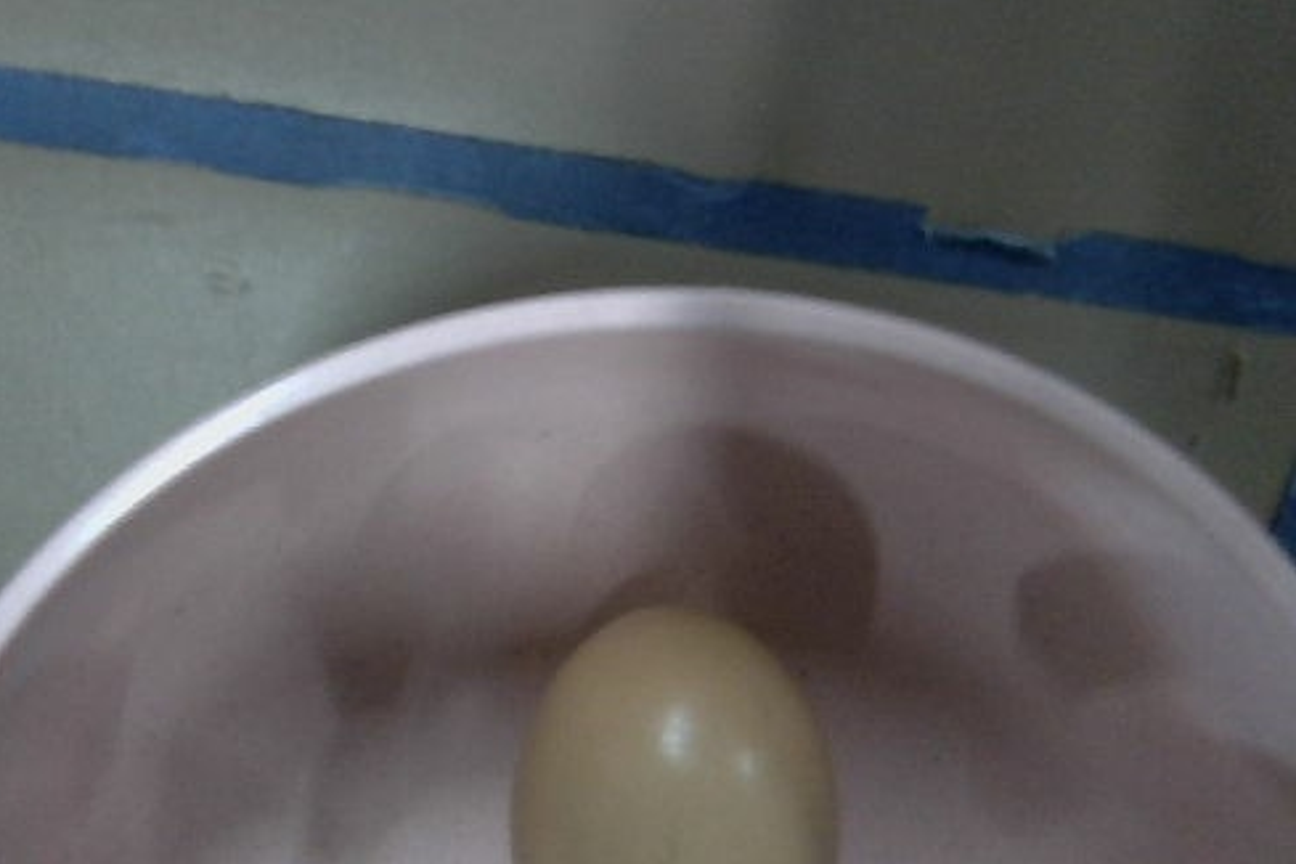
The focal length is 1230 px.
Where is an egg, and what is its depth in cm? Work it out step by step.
Location: (677, 833)
Endpoints: (512, 832), (836, 832)
Span in pixels = 836 - 512 = 324 px
Real span ≈ 4.0 cm
Depth = focal length × real span / span in pixels = 1230 × 4.0 / 324 = 15.2 cm
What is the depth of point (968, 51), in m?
0.163
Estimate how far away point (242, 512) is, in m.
0.129
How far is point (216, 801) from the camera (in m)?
0.165
